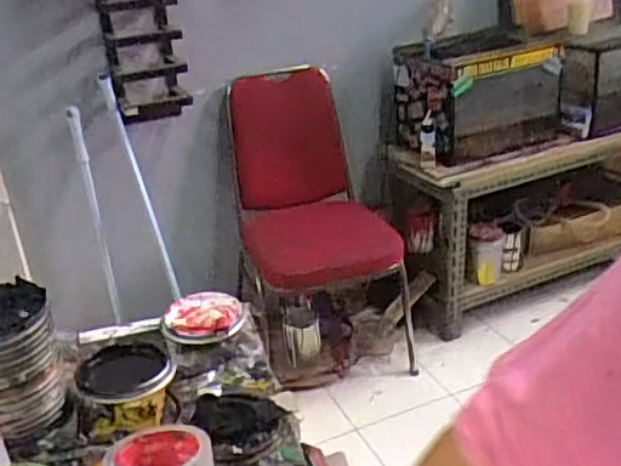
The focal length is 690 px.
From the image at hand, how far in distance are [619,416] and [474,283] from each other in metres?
2.020

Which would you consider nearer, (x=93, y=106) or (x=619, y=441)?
(x=619, y=441)

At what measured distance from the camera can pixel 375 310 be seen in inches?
88.24

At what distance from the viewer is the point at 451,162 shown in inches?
86.30

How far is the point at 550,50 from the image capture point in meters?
2.158

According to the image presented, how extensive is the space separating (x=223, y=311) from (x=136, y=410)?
222mm

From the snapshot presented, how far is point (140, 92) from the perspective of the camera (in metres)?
1.856

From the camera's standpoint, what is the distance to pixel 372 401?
1.971m

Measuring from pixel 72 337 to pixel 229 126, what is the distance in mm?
1443

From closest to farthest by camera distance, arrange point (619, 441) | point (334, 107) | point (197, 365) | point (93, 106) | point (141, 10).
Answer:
1. point (619, 441)
2. point (197, 365)
3. point (141, 10)
4. point (93, 106)
5. point (334, 107)

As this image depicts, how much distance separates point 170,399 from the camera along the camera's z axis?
74.8cm

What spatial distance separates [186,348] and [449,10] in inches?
72.43

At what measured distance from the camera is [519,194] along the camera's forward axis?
2.270m

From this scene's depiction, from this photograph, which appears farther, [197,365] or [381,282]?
[381,282]

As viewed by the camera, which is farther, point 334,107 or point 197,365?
point 334,107

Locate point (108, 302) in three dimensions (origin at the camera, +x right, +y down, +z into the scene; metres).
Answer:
(-0.701, 0.242, 2.380)

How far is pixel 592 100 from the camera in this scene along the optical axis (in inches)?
89.02

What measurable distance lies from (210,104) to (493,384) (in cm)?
181.4

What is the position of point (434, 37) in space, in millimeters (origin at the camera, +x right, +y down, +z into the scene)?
(423, -667, 2372)

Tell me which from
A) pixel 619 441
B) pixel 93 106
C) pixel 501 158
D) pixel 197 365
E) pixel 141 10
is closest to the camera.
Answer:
pixel 619 441

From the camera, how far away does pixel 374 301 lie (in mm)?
2227

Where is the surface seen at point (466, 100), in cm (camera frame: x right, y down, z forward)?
(47.1, -40.2, 211.1)

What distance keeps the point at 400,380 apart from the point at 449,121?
78.8 cm
